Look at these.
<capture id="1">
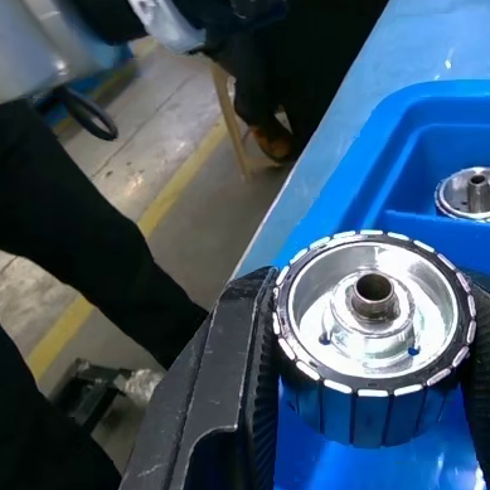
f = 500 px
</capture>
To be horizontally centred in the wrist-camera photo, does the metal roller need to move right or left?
Left.
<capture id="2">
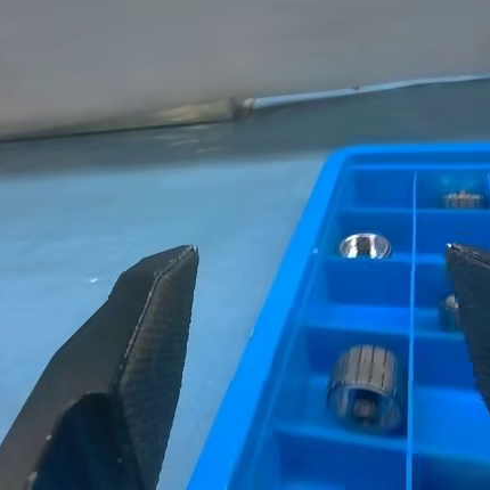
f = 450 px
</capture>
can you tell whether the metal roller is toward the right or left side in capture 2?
Right.
